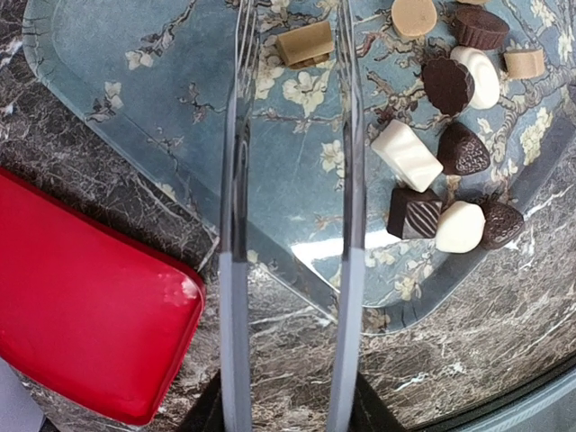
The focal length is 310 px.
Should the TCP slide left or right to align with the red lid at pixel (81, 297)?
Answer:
Left.
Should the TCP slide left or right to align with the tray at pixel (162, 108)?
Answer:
Left.
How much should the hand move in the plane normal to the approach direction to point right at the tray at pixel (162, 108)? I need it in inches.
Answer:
2 in left, 3 in up.
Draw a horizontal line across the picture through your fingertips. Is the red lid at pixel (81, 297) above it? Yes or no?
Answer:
Yes.
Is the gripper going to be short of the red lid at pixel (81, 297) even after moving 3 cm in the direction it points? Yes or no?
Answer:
Yes.
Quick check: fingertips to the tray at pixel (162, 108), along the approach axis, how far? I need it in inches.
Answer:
Roughly 3 in.
